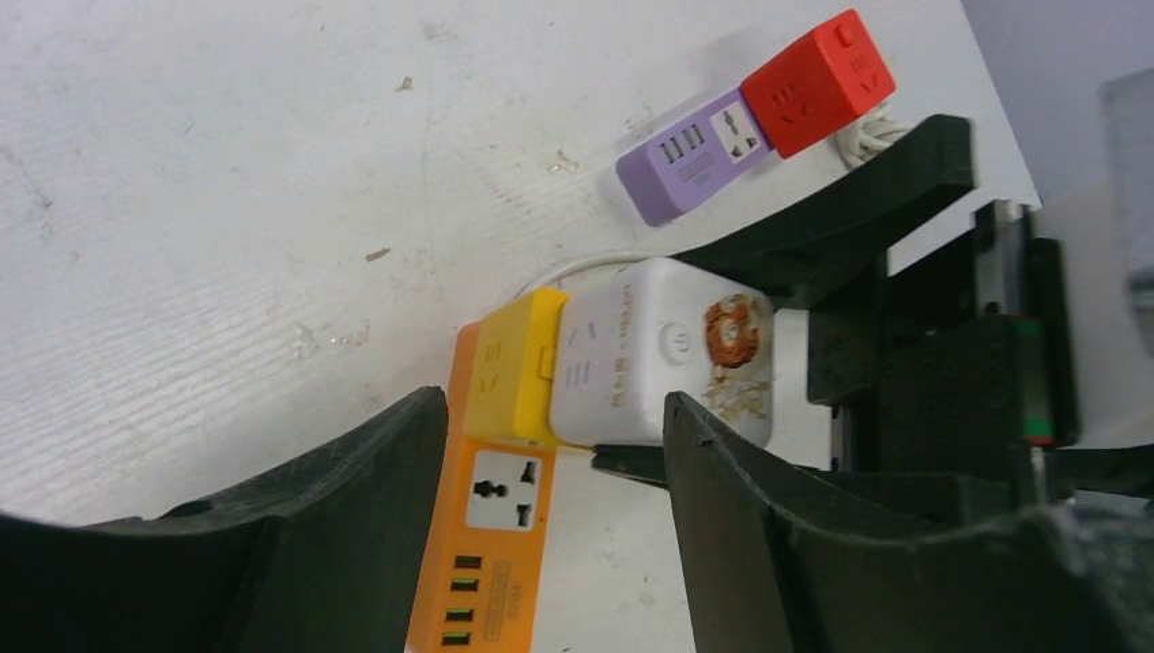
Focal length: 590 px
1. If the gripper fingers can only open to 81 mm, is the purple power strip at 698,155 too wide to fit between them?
No.
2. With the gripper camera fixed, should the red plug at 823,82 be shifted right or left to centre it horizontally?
Left.
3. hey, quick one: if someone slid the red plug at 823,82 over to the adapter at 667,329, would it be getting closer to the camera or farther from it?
Closer.
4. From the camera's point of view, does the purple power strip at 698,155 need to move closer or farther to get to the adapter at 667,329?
Closer.
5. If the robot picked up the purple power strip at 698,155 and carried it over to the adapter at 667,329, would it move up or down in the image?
Down.
